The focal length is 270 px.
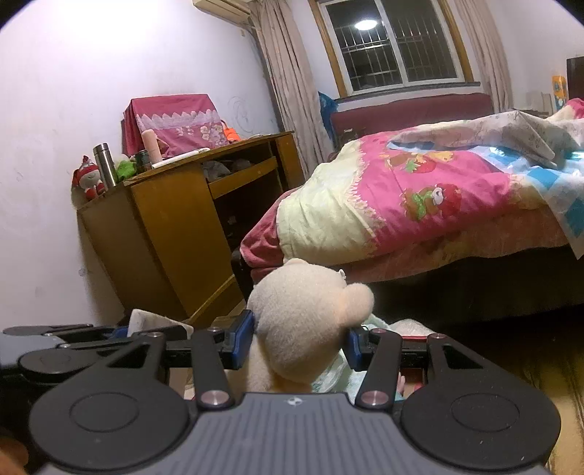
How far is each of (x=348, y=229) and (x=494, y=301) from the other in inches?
13.32

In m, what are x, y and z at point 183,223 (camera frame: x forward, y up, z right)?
(0.880, 0.105, -0.379)

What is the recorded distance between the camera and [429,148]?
0.68 m

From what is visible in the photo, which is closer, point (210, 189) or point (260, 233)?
point (260, 233)

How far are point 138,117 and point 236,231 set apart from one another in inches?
33.49

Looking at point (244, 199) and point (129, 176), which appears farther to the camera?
point (244, 199)

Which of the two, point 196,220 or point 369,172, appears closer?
point 369,172

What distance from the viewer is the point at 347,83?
2515 mm

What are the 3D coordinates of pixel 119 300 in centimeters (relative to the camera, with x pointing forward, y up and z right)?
(104.1, -21.0, -79.0)

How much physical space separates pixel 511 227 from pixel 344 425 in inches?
19.51

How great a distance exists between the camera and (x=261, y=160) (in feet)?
4.70

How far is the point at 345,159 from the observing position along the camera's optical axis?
3.231 ft

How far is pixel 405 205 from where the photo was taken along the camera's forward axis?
424 mm

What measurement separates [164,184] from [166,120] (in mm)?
671

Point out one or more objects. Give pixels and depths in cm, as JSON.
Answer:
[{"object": "cream-coloured plush teddy bear", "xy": [307, 322], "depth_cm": 11.4}, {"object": "roll", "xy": [153, 323], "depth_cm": 18.2}]

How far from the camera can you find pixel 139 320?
0.581 ft

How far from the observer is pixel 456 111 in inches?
77.90

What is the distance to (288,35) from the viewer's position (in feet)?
7.18
